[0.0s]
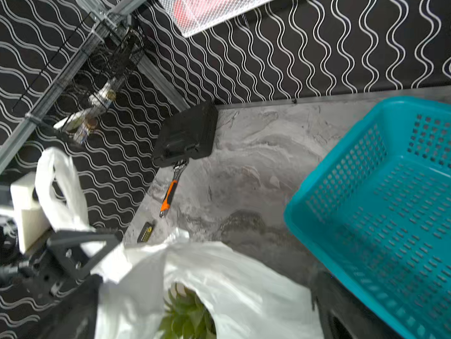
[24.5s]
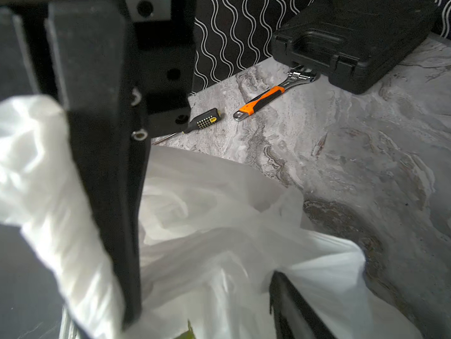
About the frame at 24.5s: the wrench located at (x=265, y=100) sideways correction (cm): right by 11
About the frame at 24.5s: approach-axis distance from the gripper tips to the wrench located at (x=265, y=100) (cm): 40
